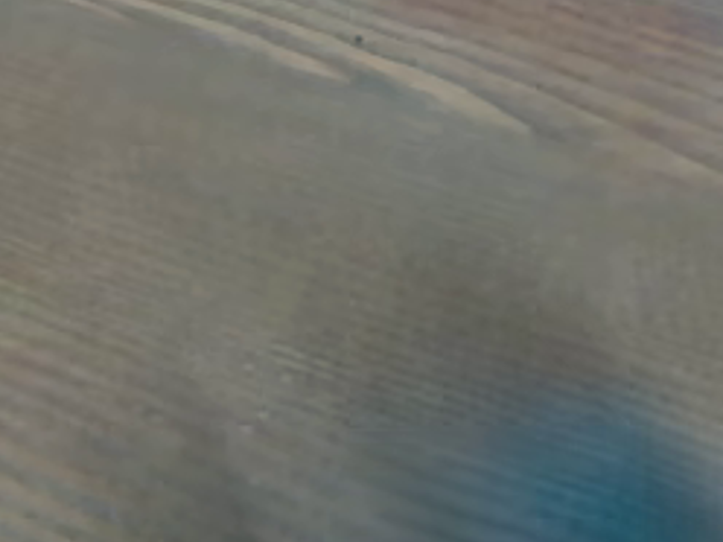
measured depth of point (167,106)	11.3 inches.
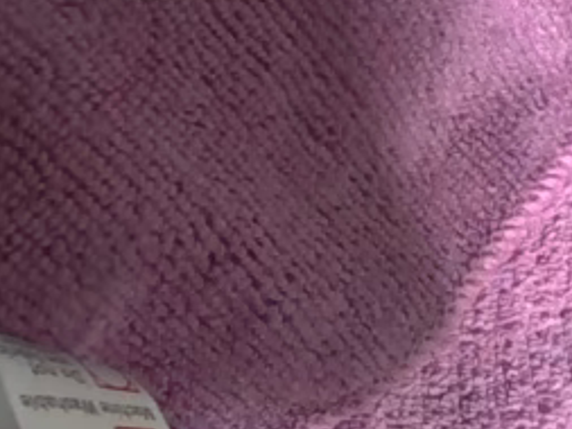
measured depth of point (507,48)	4.7 inches.
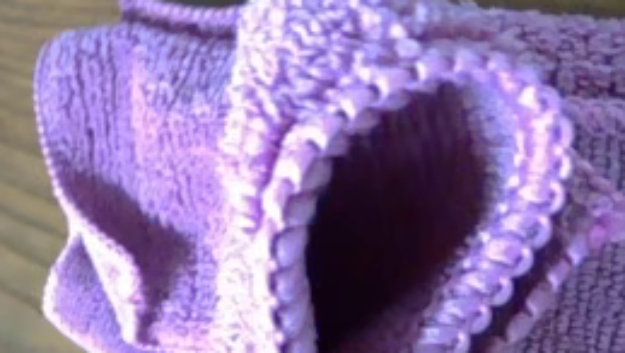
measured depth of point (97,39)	7.9 inches.
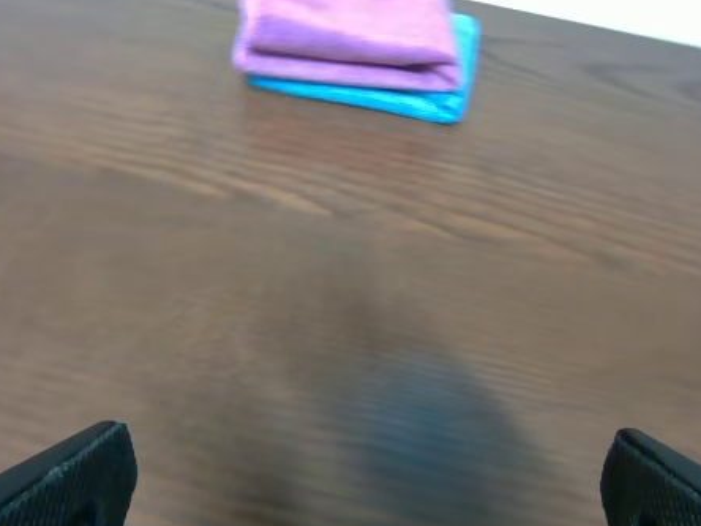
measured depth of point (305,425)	8.6 inches.
